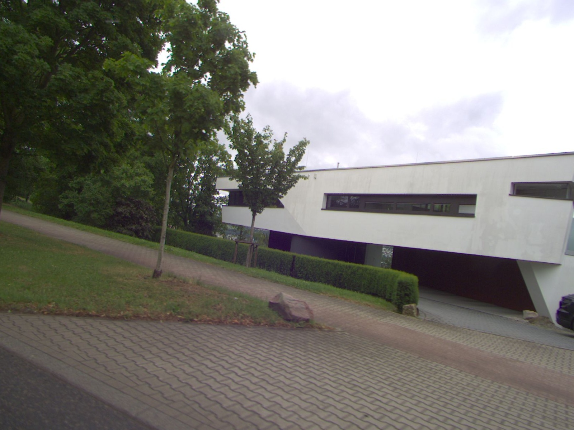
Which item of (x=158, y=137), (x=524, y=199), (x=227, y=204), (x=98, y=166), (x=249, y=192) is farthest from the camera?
(x=227, y=204)

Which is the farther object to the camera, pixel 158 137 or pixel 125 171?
pixel 125 171

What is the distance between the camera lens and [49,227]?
16550 millimetres

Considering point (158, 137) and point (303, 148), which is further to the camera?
point (303, 148)

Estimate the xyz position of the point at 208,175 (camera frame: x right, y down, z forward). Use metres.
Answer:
(-8.98, -4.39, 40.79)

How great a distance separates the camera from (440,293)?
2120 centimetres

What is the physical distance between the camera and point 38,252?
319 inches

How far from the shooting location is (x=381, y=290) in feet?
41.0

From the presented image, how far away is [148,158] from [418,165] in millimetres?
23301

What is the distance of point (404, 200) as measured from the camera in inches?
787

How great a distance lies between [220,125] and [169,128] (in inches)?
51.1

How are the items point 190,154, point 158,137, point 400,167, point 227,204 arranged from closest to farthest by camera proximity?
point 158,137, point 190,154, point 400,167, point 227,204

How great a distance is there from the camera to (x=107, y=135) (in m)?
9.83

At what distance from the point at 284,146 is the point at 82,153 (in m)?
8.40

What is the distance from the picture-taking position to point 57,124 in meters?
9.19

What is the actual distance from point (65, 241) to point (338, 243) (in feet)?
57.9

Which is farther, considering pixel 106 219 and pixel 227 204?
pixel 227 204

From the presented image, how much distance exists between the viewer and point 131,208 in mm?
26450

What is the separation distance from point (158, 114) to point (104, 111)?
3.38 meters

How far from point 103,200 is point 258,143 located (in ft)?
54.6

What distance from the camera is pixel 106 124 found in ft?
30.8

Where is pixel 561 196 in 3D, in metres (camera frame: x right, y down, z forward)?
(12.73, -0.81, 16.65)

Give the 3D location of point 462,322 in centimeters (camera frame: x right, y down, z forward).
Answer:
(454, 268, 917)
